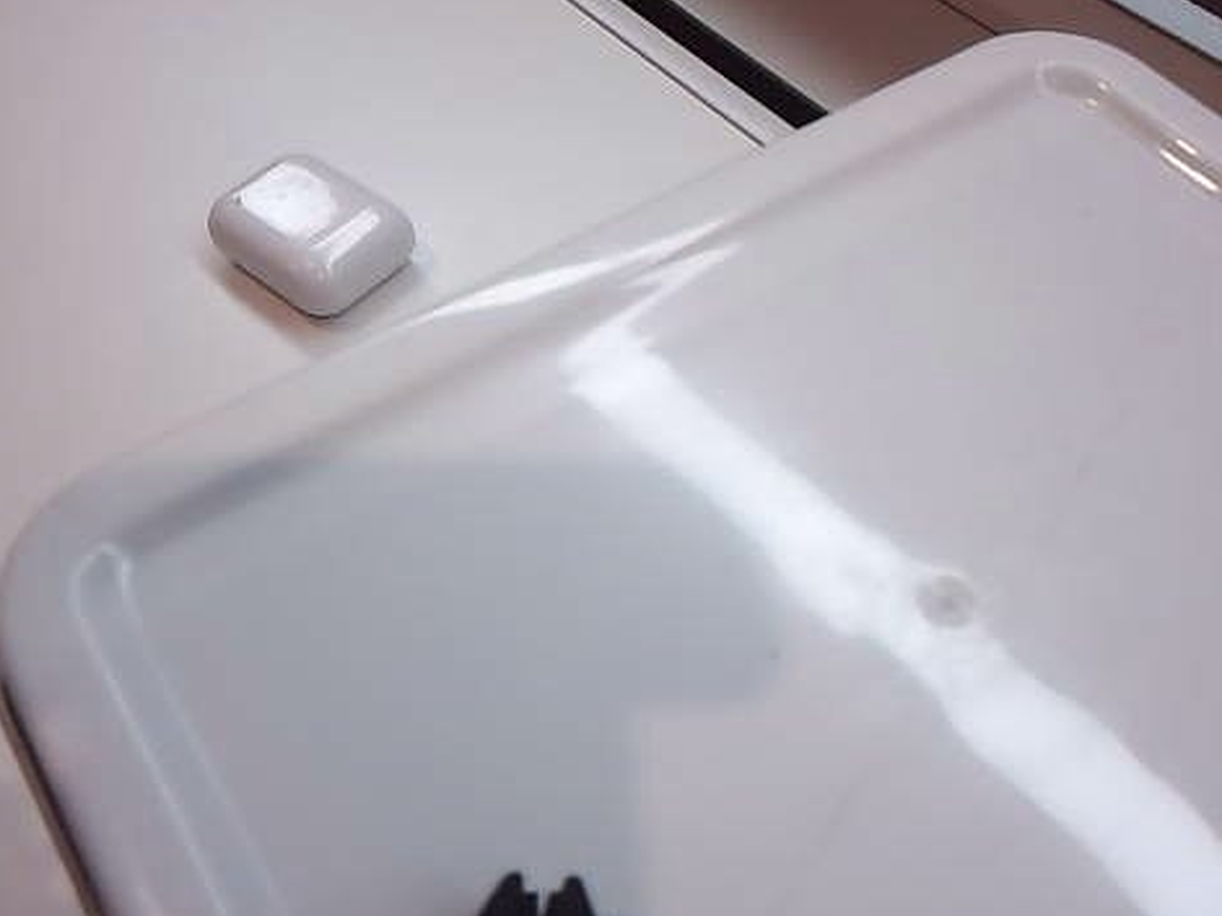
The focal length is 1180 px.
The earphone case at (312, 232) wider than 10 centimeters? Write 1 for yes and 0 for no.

0

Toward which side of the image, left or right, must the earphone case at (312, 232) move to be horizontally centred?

right

